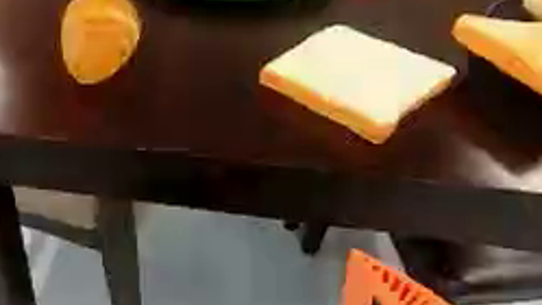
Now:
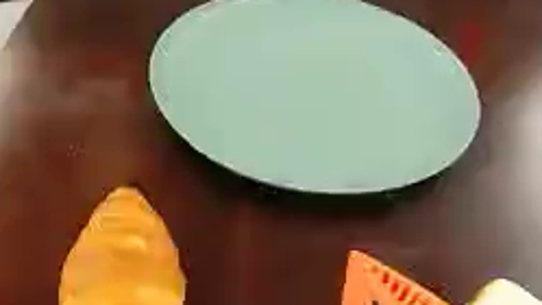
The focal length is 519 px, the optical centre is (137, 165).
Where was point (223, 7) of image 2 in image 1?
out of view
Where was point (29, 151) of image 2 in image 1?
out of view
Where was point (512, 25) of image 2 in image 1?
out of view
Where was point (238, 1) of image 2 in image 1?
out of view
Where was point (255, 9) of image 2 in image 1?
out of view
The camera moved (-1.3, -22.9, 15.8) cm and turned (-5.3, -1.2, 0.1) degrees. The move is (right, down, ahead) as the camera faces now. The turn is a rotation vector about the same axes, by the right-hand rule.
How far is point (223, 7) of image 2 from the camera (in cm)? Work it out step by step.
Match in image 1: out of view, so can't triangulate
Estimated depth ≈ 48.9 cm
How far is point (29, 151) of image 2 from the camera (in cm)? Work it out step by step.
Match in image 1: out of view, so can't triangulate
Estimated depth ≈ 38.6 cm
